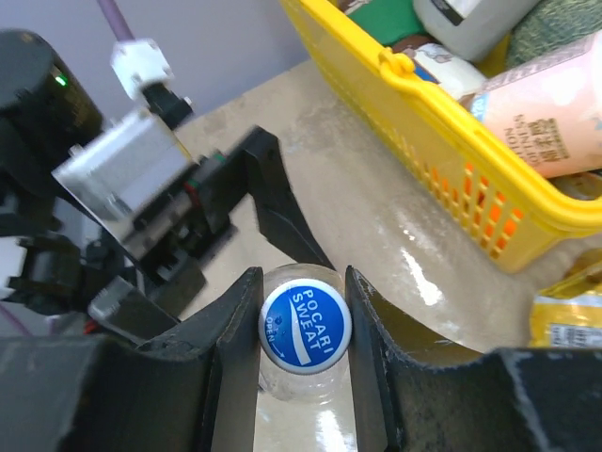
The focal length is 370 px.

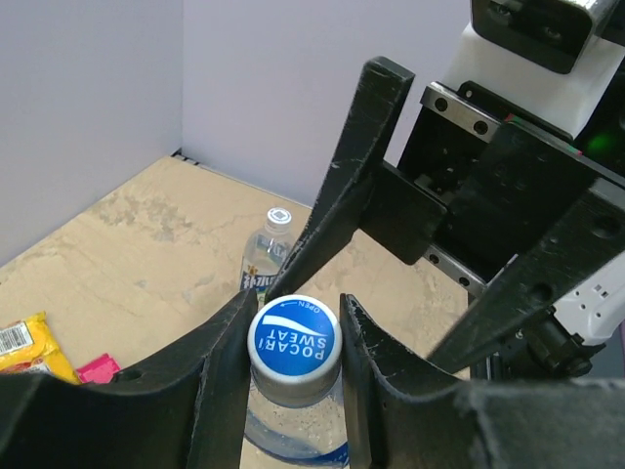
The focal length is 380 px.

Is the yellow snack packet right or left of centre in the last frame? left
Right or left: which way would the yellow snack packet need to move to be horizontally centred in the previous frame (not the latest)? left
